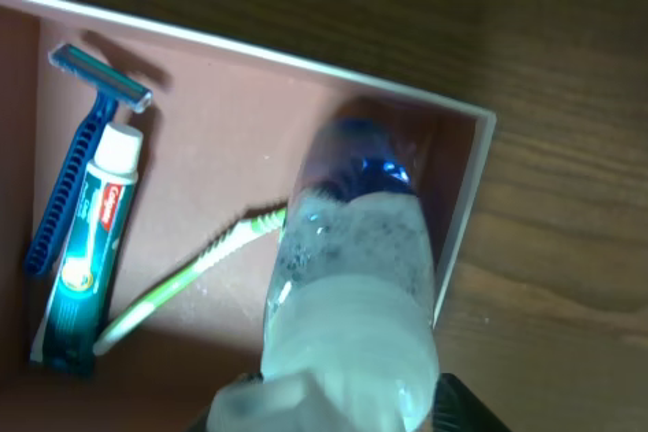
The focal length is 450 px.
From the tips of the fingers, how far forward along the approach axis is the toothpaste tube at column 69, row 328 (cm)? 11.8
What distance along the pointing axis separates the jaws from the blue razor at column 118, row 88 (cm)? 12.9
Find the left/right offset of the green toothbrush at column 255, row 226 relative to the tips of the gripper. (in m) 0.047 to the left
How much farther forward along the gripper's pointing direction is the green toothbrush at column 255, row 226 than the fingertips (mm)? 135
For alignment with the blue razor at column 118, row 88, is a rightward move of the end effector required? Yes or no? no
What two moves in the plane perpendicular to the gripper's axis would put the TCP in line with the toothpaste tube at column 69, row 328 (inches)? 5.7 to the left, 2.5 down
